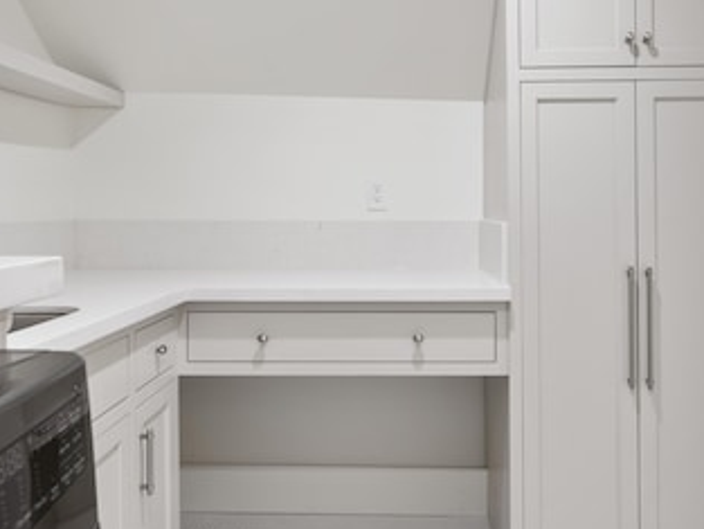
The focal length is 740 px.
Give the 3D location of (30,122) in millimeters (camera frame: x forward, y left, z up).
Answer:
(2440, 1039, 465)

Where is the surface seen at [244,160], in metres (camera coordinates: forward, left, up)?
(2.68, 0.38, 0.38)

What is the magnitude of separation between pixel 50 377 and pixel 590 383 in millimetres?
1681

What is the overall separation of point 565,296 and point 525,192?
311 mm

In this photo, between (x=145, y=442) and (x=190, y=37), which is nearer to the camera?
(x=145, y=442)

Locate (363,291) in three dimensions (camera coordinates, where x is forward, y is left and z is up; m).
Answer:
(2.07, -0.03, -0.07)

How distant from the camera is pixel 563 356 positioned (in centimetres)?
207

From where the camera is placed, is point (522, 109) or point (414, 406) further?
point (414, 406)

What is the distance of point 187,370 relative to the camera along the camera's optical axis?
2.15 m

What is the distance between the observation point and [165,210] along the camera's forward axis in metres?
2.72

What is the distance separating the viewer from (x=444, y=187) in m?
2.62

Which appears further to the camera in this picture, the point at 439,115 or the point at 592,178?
the point at 439,115

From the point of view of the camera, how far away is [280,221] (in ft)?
8.78

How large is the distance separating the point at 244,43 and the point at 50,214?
88 cm

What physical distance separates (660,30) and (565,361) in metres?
0.96

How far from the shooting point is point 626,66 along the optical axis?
78.0 inches

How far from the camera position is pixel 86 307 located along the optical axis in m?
1.69

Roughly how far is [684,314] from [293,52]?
4.88 feet

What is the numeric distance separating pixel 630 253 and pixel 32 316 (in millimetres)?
1527

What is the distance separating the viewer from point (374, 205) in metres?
2.65

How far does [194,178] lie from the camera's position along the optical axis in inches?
106
